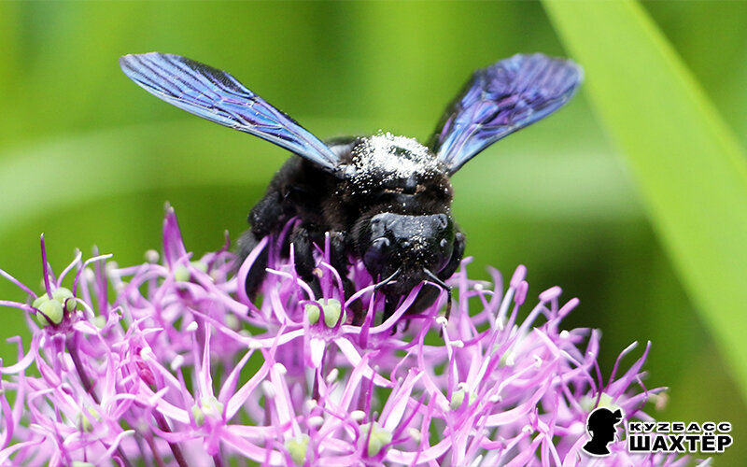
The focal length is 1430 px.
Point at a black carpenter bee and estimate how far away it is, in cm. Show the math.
Position in the image: (366, 172)
Opposite edges: (127, 75), (556, 108)
Apparent span = sqrt((556 - 127)^2 + (108 - 75)^2) = 430 px
Real span: about 3.1 cm
Depth = focal length * real span / apparent span = 1430 * 3.1 / 430 = 10.3 cm
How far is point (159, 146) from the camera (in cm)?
14.6
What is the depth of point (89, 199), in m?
0.143
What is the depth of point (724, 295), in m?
0.085
